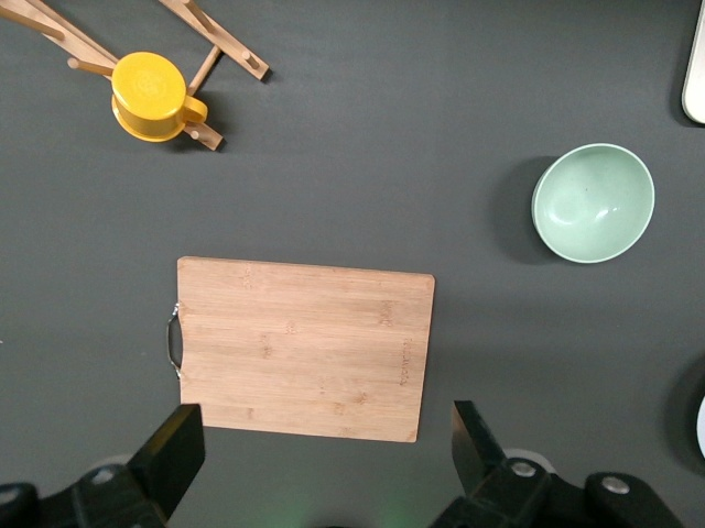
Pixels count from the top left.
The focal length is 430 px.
To put the green bowl @ (593, 197) dead centre, is aiming the camera a bit more to the right the correct fix?
Answer: yes
Poking the green bowl @ (593, 197) so it moves away from the image's vertical centre line: right or left side?
Answer: left
